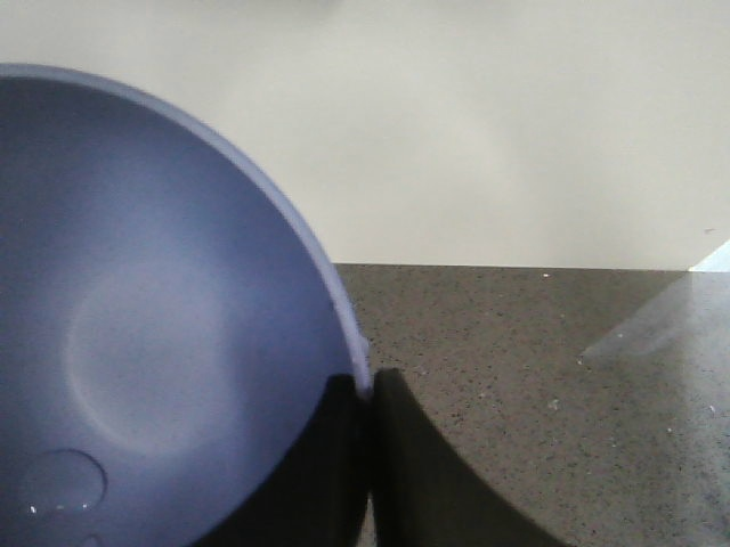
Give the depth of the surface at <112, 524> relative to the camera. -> ~0.179 m
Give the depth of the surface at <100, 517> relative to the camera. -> ~0.181 m
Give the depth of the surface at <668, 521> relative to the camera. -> ~0.439 m
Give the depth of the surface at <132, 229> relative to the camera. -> ~0.186 m
